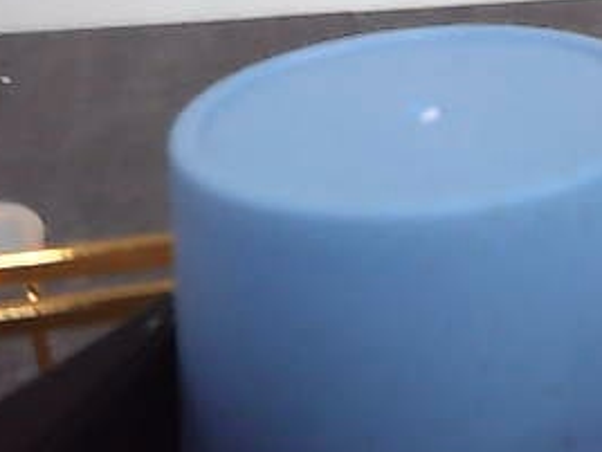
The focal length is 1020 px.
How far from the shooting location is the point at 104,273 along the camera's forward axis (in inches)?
7.69

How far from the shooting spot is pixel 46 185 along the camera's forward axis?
0.506 meters

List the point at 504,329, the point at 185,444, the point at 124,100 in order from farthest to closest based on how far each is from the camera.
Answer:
1. the point at 124,100
2. the point at 185,444
3. the point at 504,329

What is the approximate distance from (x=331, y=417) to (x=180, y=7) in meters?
0.547

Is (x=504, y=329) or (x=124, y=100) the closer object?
(x=504, y=329)

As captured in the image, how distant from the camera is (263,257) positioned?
0.096 metres

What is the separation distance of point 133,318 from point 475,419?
4.8 cm

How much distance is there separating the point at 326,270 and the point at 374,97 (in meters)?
0.025

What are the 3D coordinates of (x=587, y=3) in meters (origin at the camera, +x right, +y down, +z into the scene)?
(0.192, -0.149, 0.659)

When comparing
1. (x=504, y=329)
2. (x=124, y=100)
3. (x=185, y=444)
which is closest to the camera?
(x=504, y=329)

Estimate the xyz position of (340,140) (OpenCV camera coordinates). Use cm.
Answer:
(0.4, -0.9, 10.2)

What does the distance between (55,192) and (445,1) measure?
0.904 feet

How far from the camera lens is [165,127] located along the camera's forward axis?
54.6 cm

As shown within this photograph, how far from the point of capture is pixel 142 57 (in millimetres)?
608

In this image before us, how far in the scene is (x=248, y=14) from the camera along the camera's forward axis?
0.627 metres

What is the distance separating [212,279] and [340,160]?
0.017 m

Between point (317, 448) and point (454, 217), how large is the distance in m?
0.026

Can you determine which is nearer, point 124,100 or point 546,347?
point 546,347

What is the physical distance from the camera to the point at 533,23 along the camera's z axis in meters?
0.629

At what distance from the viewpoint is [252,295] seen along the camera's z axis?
0.098m

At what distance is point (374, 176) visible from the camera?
0.314 feet

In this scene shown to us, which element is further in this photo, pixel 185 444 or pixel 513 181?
pixel 185 444

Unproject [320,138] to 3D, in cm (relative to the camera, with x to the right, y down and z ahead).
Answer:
(0.2, -0.9, 10.3)
